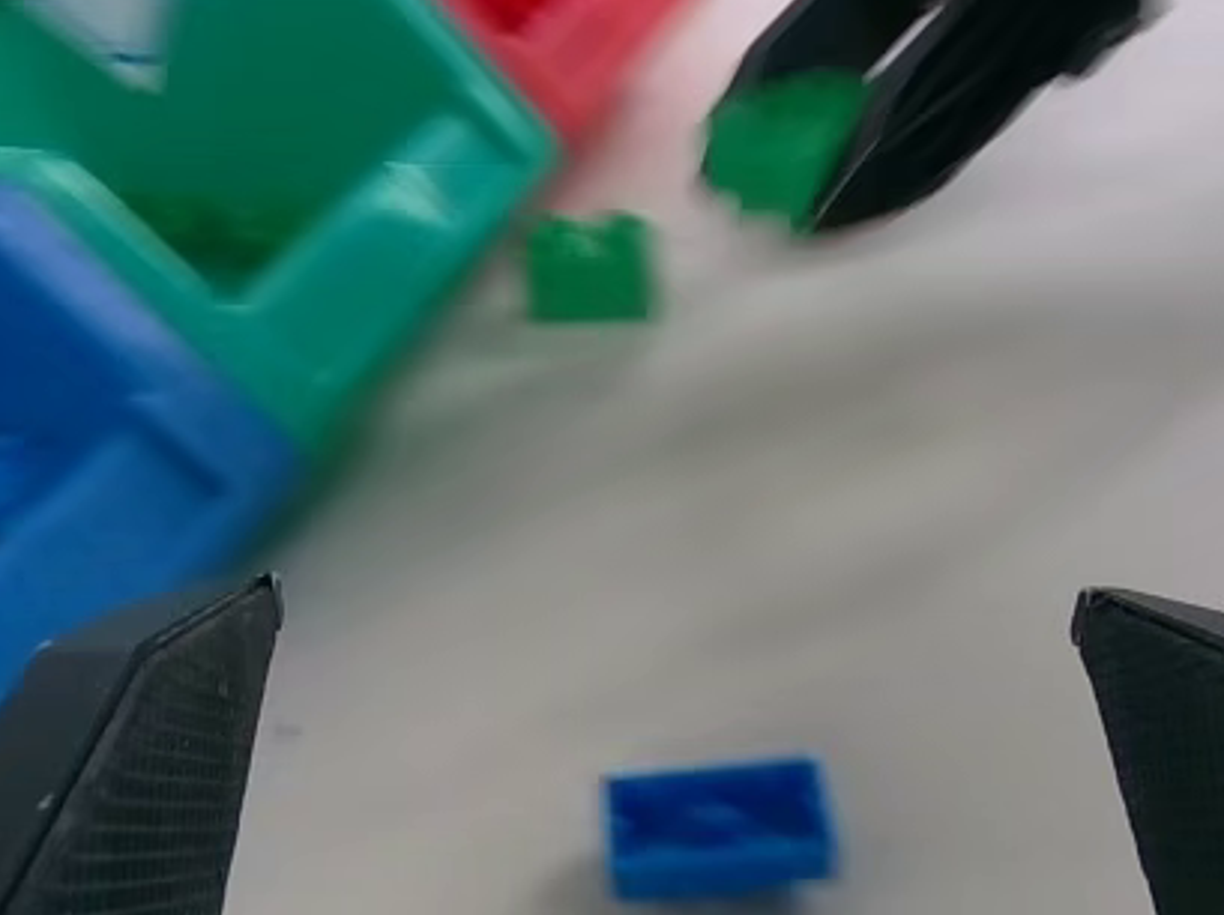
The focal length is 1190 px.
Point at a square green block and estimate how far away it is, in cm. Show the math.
Pixel: (588, 267)
Edges: (528, 267), (653, 267)
Size in pixels = 653 − 528 = 125 px
Physical size ≈ 3.0 cm
Distance = focal length × physical size ÷ size in pixels = 1190 × 3.0 ÷ 125 = 28.6 cm
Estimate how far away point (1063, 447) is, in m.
0.225
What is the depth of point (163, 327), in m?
0.204
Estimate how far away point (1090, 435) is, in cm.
22.6
